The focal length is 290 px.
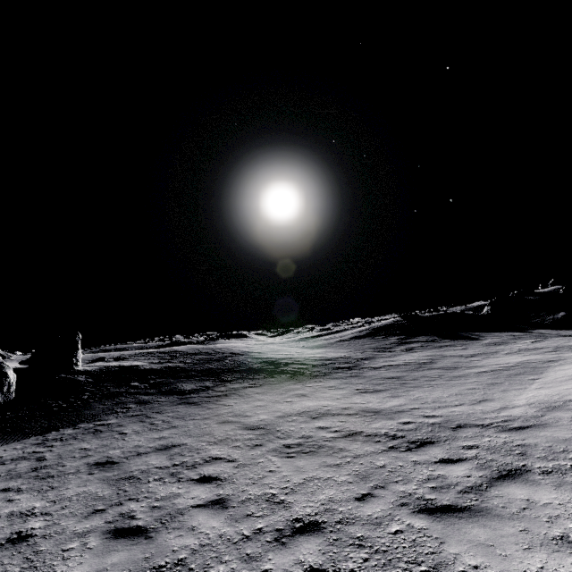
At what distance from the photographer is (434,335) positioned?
28906mm

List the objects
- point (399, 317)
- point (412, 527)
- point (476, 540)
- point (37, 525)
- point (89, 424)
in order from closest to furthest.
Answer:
point (476, 540) < point (412, 527) < point (37, 525) < point (89, 424) < point (399, 317)

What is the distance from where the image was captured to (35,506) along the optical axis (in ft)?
22.5

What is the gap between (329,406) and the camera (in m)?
11.8

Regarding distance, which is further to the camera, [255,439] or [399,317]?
[399,317]

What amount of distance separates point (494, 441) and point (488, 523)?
10.7 ft

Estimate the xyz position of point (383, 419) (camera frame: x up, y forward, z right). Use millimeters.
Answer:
(-4500, 9633, 3296)

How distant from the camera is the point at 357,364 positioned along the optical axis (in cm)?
2023

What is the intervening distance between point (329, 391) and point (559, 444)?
887cm

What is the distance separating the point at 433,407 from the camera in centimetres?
1010

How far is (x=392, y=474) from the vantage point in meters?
6.26

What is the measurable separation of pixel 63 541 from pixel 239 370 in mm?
15103

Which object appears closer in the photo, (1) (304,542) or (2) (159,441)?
(1) (304,542)

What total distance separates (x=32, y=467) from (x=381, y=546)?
10901mm

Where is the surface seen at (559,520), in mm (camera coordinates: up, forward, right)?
(-3393, 4137, 3962)

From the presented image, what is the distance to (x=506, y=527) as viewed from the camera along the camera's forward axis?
13.8ft

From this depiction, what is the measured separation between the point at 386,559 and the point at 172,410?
1204 centimetres

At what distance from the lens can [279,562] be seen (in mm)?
4285

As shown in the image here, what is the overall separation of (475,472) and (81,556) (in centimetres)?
751

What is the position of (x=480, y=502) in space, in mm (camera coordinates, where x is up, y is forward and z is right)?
(-3677, 4852, 3298)

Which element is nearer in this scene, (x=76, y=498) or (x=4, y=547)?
(x=4, y=547)

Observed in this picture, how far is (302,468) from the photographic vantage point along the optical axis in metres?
7.05

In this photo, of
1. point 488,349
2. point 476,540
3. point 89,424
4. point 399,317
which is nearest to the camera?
point 476,540
